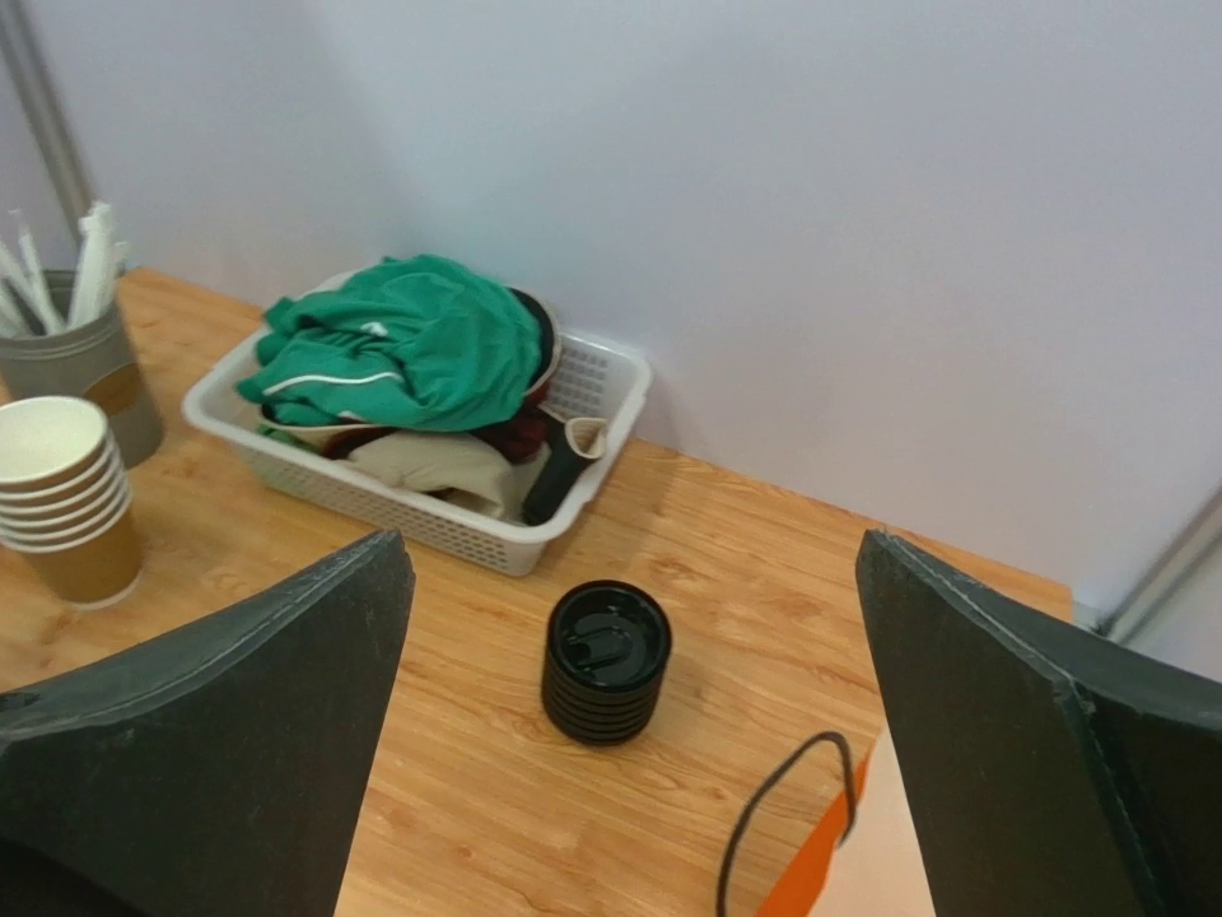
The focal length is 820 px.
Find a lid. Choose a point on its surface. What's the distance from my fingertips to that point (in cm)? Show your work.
Where the fingertips would meet: pixel (635, 550), depth ≈ 14.9 cm
Lid: pixel (606, 625), depth ≈ 60.6 cm
Forward = object depth - fingertip depth = 60.6 - 14.9 = 45.7 cm
Right of the fingertips ≈ -2.3 cm
Down from the fingertips ≈ 10.8 cm
Straight-line distance = sqrt(forward^2 + right^2 + down^2) = sqrt(45.7^2 + (-2.3)^2 + 10.8^2) = 47.0 cm
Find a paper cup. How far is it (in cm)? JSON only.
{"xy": [41, 437], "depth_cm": 57.0}
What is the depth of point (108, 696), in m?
0.077
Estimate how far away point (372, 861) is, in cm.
54.0
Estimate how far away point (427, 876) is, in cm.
53.8
